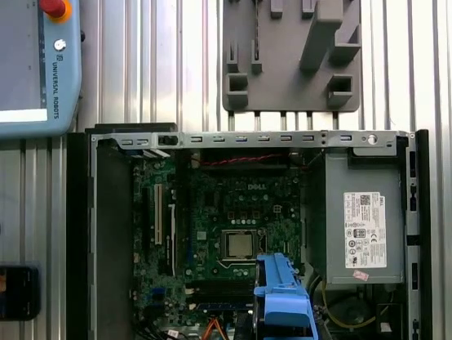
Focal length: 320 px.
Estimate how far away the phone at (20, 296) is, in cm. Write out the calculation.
True size: about 8.2 cm
Edge pixels: (20, 264), (20, 320)
Size in the image = 320 - 264 = 56 px
Depth = focal length * true size / size in the image = 320 * 8.2 / 56 = 46.9 cm
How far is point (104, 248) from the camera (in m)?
0.349
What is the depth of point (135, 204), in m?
0.468
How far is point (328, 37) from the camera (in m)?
0.389
